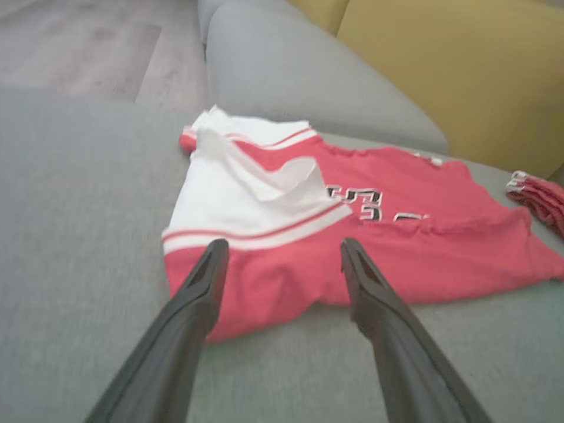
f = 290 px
What's the depth to pixel (x=2, y=27)? Roughly is fine. Don't use digits.
One hundred twenty-six centimetres
Give me the depth of pixel (x=77, y=286). Roughly is fine. Don't use digits.
Sixteen centimetres
Tell me whether pixel (x=123, y=310) is closer to the camera than pixel (x=144, y=221).
Yes
